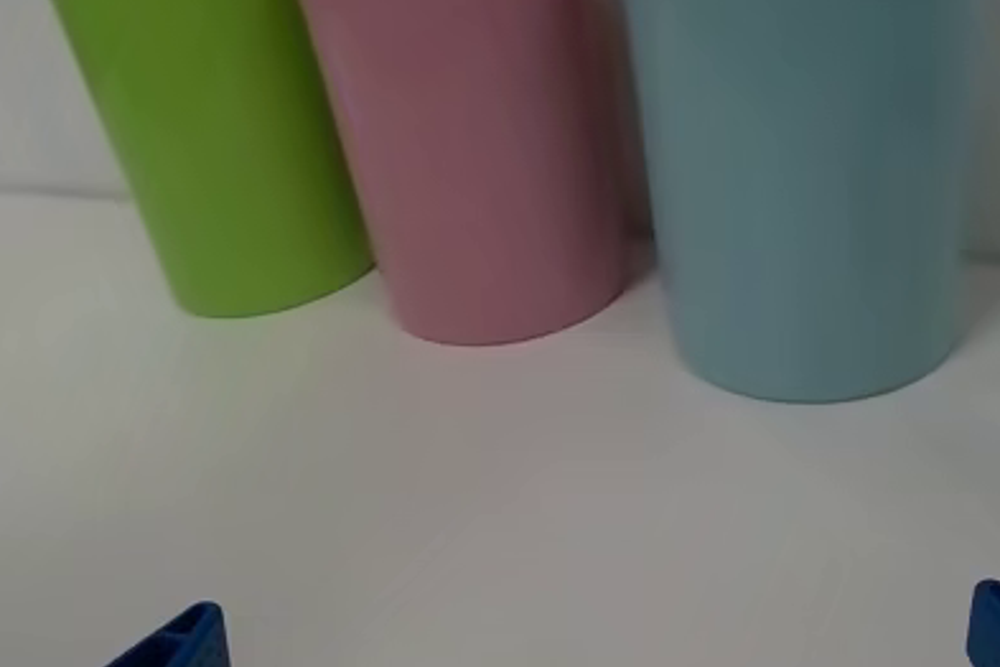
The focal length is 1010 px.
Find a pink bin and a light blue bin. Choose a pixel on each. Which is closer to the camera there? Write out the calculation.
Pink bin: at (464, 72), depth ≈ 48.3 cm
Light blue bin: at (805, 80), depth ≈ 39.6 cm
Depths: 39.6 < 48.3
Closer to the camera: light blue bin
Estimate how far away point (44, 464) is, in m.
0.514
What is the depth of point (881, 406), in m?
0.465
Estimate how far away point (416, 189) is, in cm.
51.7
